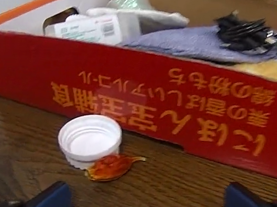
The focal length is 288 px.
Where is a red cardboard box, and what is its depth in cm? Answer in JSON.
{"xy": [187, 110], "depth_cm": 17.0}
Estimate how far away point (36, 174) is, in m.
0.176
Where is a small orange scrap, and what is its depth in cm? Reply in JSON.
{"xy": [112, 167], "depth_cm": 17.1}
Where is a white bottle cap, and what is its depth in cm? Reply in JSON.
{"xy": [90, 137], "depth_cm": 18.5}
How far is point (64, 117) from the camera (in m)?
0.224
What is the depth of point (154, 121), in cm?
18.6
